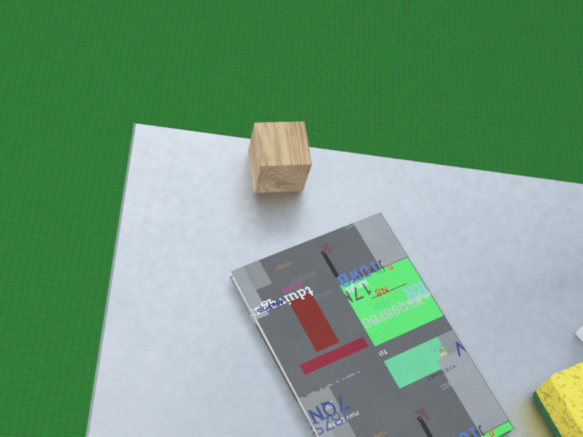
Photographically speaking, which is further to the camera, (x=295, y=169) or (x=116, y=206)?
(x=116, y=206)

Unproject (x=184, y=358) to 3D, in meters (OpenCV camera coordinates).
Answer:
(-0.076, 0.100, 0.724)

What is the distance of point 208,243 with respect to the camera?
77.3 cm

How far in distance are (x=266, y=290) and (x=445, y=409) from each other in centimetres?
15.5

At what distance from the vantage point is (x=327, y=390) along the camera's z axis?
2.359ft

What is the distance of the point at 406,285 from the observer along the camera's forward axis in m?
0.772

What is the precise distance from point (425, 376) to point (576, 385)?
10.7 centimetres

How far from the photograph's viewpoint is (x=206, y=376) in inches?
28.34

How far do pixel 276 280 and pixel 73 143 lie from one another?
47.63 inches

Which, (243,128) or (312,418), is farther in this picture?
(243,128)

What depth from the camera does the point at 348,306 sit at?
0.754 meters

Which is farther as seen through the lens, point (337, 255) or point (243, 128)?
point (243, 128)

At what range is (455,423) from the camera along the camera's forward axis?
723 millimetres

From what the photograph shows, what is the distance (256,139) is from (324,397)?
0.205 metres

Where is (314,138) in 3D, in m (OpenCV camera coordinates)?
(0.045, -0.157, 1.983)

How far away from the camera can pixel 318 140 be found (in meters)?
1.982

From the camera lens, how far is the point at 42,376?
1657 millimetres
